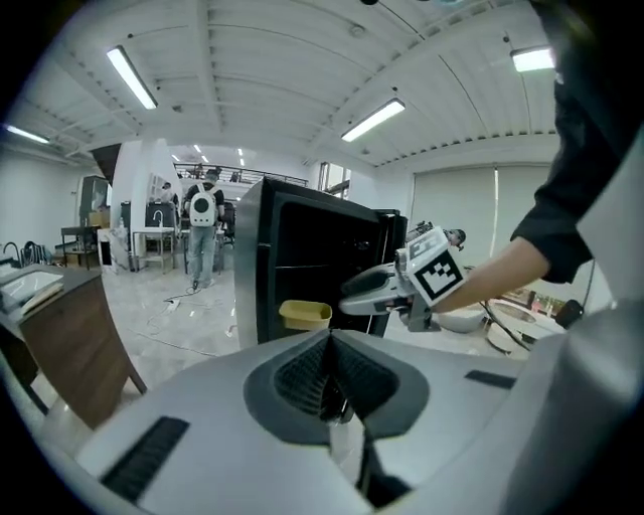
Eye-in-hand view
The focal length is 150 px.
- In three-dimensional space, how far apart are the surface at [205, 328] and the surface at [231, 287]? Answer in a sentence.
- The distance is about 3.3 ft.
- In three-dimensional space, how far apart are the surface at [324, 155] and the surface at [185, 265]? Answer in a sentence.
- The distance is about 11.7 ft.
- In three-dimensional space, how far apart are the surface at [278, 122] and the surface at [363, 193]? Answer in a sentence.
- The distance is about 9.5 ft.
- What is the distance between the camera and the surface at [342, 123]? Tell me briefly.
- Maybe 6.7 ft.
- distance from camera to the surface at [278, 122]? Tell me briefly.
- Close to 7.1 ft.
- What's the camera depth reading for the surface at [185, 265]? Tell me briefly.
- 6.8 ft from the camera.
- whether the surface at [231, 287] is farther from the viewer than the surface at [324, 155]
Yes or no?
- no
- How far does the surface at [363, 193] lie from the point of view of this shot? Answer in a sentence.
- It's roughly 13.7 ft from the lens.
